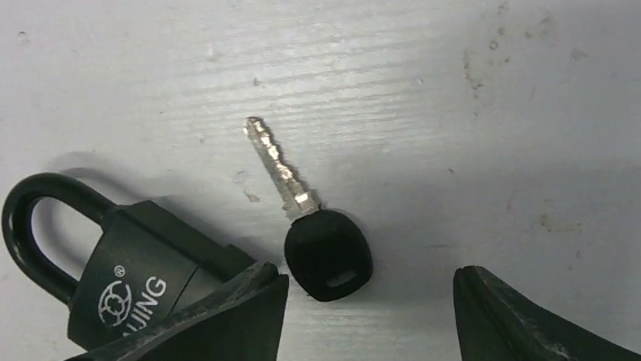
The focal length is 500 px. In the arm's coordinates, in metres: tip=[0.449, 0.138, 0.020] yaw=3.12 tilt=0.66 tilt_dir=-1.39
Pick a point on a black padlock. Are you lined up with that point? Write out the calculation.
Black padlock: at (157, 267)
Spot straight below the gripper: (370, 264)
Offset right in the image ≈ -0.060 m
Offset up in the image ≈ 0.002 m
Image right, in the arm's axes = (cos(yaw), sin(yaw)) = (cos(3.12), sin(3.12)) = (-1.000, 0.022)
Image up, in the arm's axes = (-sin(yaw), cos(yaw)) = (-0.022, -1.000)
Move = offset right × image right + offset up × image up = -0.060 × (-1.000, 0.022) + 0.002 × (-0.022, -1.000) = (0.060, -0.003) m
Goal = tip + move = (0.449, 0.138) + (0.060, -0.003) = (0.509, 0.135) m
Length of the move = √(0.060² + (-0.003)²) = 0.060 m
Lined up (within 0.02 m)? 0.060 ≥ 0.02, so no
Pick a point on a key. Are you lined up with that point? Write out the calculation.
Key: at (325, 246)
Spot straight below the gripper: (370, 264)
Offset right in the image ≈ -0.014 m
Offset up in the image ≈ 0.006 m
Image right, in the arm's axes = (cos(yaw), sin(yaw)) = (cos(3.12), sin(3.12)) = (-1.000, 0.022)
Image up, in the arm's axes = (-sin(yaw), cos(yaw)) = (-0.022, -1.000)
Move = offset right × image right + offset up × image up = -0.014 × (-1.000, 0.022) + 0.006 × (-0.022, -1.000) = (0.014, -0.006) m
Goal = tip + move = (0.449, 0.138) + (0.014, -0.006) = (0.463, 0.132) m
Length of the move = √(0.014² + (-0.006)²) = 0.015 m
Lined up (within 0.02 m)? 0.015 < 0.02, so yes
